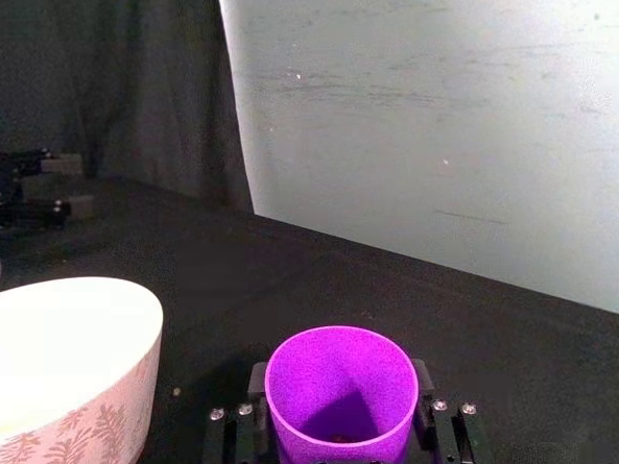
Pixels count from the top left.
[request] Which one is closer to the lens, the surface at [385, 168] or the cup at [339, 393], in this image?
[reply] cup at [339, 393]
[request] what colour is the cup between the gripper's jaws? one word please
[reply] purple
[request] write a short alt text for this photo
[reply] a robot gripper holds a bright purple cup over a black surface, next to a white bowl with a pink leafy pattern.
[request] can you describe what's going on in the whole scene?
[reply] a gripper at the bottom of the view has a bright purple cup between its jaws, and a bowl with a white inside and a pink leaf-patterned outside sits to the left. the surface is covered in black, with a scuffed pale grey panel and a dark curtain behind it. part of another dark mechanical device shows at the left edge.
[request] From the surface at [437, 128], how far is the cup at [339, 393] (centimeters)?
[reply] 59.4
